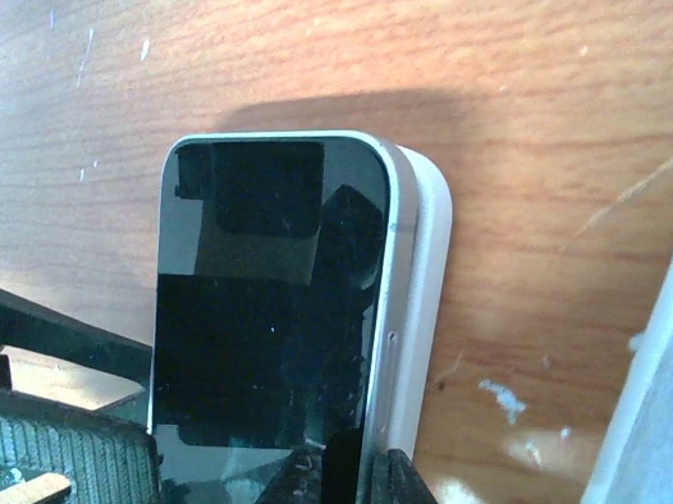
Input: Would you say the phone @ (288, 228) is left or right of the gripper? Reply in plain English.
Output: Going by the photo, left.
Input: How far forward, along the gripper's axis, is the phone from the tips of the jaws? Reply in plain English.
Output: About 0.8 inches, forward only.
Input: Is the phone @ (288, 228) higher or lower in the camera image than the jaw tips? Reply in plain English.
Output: In the camera image, the phone @ (288, 228) appears higher than the jaw tips.
